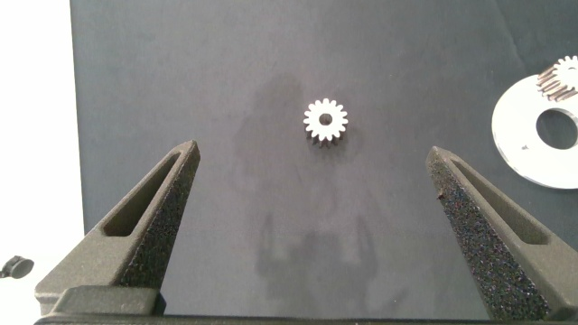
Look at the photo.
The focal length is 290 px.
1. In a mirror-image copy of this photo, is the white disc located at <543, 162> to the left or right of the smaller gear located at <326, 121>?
left
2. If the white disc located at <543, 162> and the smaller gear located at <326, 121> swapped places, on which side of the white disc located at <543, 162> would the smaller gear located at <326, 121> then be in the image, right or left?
right
